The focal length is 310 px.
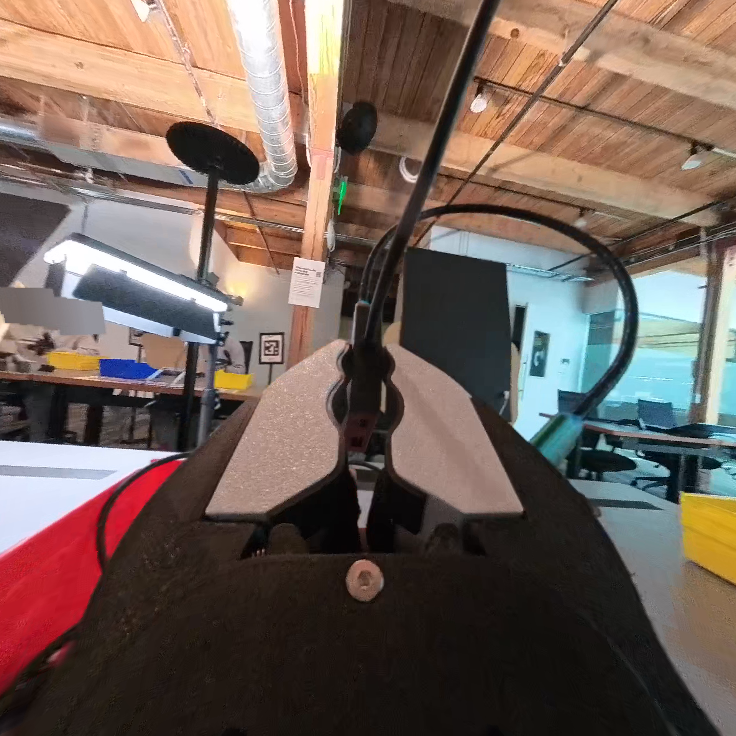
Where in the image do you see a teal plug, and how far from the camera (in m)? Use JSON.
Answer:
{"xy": [559, 434], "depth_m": 0.122}

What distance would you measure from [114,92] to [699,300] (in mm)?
8013

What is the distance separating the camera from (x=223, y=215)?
457.3cm

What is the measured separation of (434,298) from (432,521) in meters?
0.766

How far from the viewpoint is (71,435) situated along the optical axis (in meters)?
2.136

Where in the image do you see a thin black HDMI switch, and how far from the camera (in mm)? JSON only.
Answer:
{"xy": [360, 402], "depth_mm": 128}

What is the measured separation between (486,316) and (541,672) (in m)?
0.820

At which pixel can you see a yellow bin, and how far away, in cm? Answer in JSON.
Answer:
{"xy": [708, 533], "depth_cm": 48.5}

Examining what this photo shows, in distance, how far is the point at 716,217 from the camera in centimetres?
368.5

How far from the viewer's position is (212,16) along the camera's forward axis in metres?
2.332

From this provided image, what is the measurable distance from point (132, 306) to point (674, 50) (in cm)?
355.5

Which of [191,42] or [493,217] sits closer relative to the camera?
[191,42]

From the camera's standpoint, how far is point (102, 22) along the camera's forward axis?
2471 mm

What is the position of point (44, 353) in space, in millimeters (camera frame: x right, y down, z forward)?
(-2147, -98, 2050)

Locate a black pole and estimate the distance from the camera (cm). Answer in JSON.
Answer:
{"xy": [442, 131], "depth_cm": 9.1}

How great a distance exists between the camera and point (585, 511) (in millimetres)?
63

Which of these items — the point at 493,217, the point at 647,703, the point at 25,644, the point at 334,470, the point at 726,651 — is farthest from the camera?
the point at 493,217

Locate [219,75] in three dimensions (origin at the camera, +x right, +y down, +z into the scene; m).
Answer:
(-1.339, -2.642, 2.791)

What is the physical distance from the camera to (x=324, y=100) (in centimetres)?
219.9

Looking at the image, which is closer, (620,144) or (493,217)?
(620,144)

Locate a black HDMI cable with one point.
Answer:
(621,303)

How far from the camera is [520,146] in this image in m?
3.242
